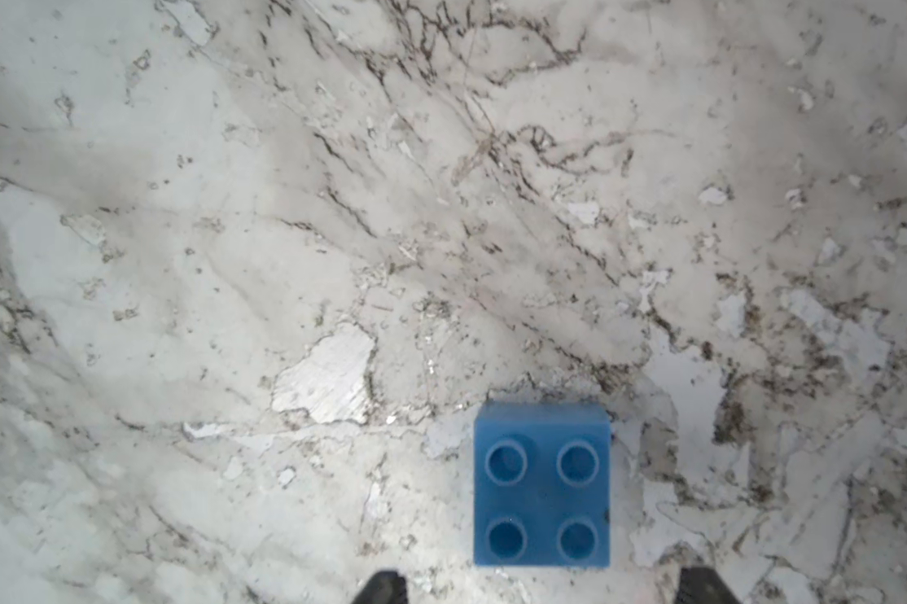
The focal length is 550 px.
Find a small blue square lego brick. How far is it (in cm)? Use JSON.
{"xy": [542, 448], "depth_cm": 12.5}
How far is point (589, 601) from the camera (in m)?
0.145
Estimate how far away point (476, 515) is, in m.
0.125
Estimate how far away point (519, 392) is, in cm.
14.5
